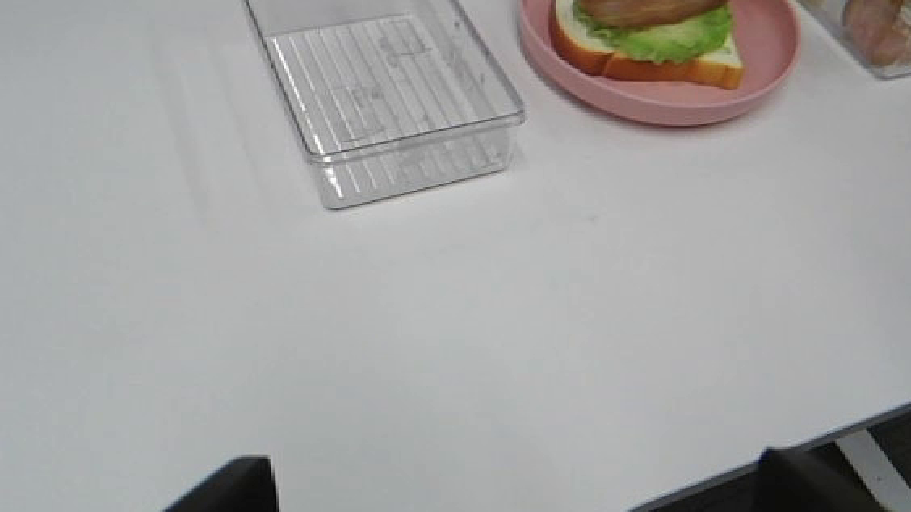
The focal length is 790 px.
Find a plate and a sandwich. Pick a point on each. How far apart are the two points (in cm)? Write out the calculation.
Plate: at (763, 12), depth: about 61.5 cm
Sandwich: at (633, 20), depth: about 56.6 cm
Offset in the image plane: about 10.8 cm
Depth offset = 61.5 - 56.6 = 4.9 cm
Total distance = sqrt(offset in the image plane^2 + depth offset^2) = sqrt(10.8^2 + 4.9^2) = 11.9 cm
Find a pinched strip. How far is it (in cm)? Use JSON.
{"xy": [669, 2], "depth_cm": 57.2}
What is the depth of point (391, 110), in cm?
53.7
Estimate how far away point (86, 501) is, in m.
0.362
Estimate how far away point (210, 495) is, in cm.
10.1
